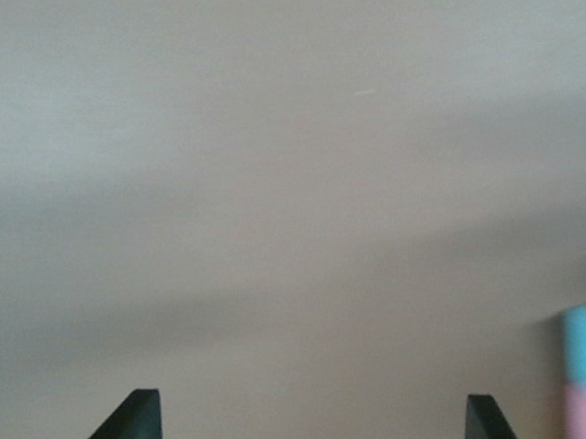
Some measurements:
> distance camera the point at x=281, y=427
39.9 cm
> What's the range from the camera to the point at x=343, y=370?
38.8 cm
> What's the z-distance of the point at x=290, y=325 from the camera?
38.3 cm
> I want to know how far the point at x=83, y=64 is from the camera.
35.5 cm
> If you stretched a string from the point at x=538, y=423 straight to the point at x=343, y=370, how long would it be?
16.5 cm
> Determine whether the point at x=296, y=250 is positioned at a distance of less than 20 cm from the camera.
no
